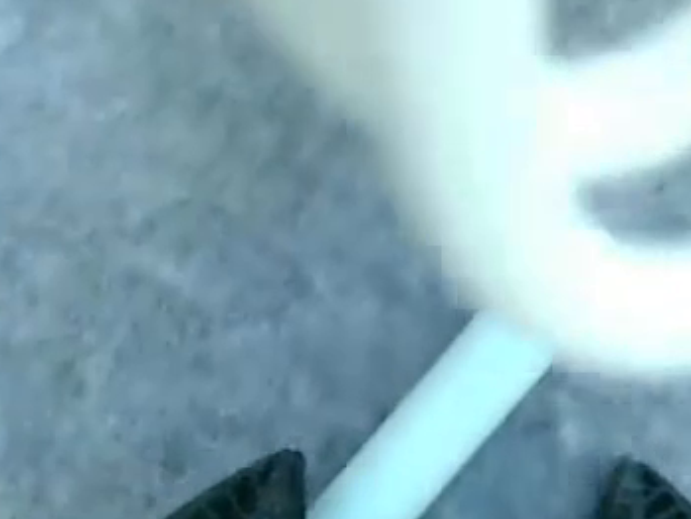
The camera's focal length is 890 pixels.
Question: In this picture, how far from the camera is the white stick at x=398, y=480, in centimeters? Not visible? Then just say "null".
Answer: About 11.9 cm

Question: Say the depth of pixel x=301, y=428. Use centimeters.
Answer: About 13.3 cm

